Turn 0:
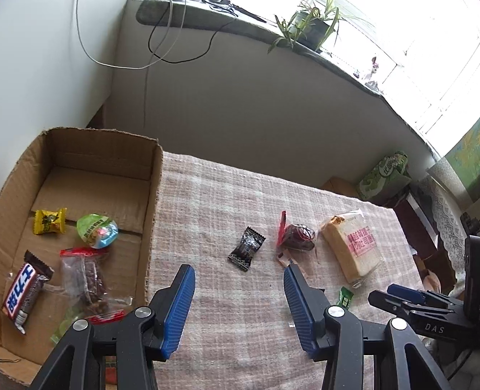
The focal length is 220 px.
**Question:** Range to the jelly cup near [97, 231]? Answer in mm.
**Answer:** 183 mm

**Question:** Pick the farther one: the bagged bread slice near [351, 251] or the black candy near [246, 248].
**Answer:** the bagged bread slice

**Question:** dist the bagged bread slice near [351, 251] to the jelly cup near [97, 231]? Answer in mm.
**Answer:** 335 mm

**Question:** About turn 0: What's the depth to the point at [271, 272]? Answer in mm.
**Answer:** 261 mm

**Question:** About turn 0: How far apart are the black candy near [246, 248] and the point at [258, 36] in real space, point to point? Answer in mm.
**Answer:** 548 mm

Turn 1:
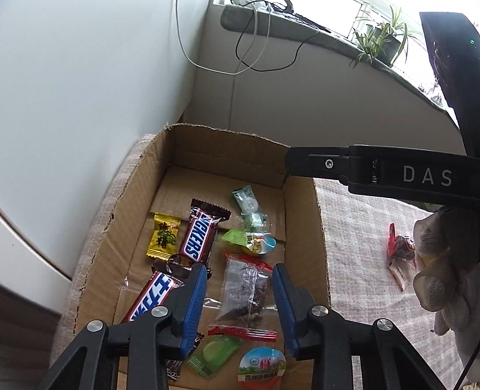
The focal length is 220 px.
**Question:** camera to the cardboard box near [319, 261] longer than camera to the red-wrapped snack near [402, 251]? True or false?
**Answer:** false

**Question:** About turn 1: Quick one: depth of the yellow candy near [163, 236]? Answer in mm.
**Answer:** 200 mm

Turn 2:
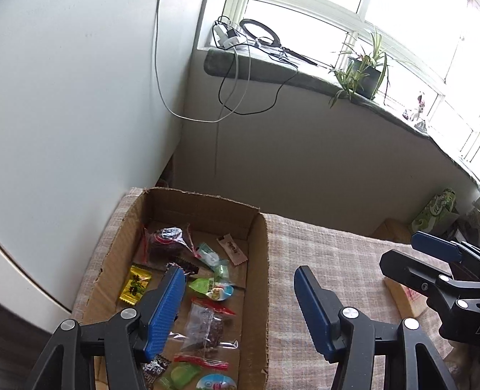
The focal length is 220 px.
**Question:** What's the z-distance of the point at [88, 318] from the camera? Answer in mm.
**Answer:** 147 mm

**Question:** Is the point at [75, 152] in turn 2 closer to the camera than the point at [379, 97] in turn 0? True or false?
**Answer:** true

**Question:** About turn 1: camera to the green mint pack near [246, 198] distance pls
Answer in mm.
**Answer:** 249 mm

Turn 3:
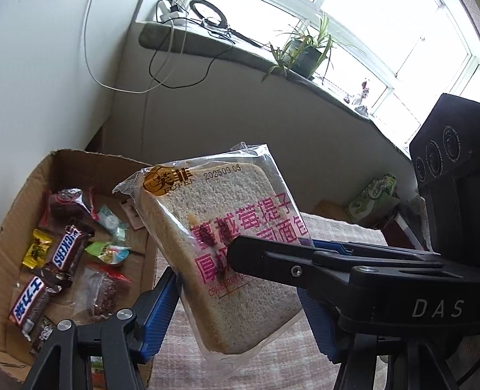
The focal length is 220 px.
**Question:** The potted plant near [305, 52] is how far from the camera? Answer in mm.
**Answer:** 561 mm

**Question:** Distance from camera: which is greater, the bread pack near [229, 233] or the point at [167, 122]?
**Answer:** the point at [167, 122]

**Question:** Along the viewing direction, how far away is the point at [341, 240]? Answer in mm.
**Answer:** 432 mm

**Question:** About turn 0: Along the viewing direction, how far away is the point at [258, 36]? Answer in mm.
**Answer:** 486 mm

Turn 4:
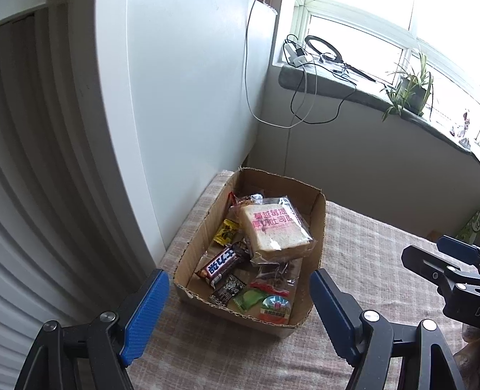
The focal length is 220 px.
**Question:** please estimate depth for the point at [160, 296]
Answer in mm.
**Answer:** 94 mm

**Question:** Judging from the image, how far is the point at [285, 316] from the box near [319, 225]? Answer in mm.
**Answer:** 157 mm

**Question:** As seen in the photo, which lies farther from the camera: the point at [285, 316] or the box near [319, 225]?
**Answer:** the box near [319, 225]

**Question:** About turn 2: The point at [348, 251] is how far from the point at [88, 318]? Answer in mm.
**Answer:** 399 mm

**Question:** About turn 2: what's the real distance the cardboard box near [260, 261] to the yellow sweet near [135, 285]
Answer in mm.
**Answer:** 154 mm

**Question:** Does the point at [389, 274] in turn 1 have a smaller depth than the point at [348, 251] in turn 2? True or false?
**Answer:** true

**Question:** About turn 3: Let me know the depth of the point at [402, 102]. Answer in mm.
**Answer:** 1413 mm

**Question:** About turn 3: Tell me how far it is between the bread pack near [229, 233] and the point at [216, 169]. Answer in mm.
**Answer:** 35 mm

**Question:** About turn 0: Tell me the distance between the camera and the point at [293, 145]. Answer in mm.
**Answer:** 798 mm

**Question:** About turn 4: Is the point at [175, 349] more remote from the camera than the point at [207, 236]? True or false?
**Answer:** false

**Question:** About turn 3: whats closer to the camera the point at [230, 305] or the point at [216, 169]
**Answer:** the point at [230, 305]

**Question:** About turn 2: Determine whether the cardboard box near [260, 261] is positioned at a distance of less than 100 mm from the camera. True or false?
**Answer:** false

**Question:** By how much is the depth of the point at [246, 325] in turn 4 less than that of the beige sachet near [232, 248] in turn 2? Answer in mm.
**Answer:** 63 mm

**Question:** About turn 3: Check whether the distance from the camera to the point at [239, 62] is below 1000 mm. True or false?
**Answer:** true

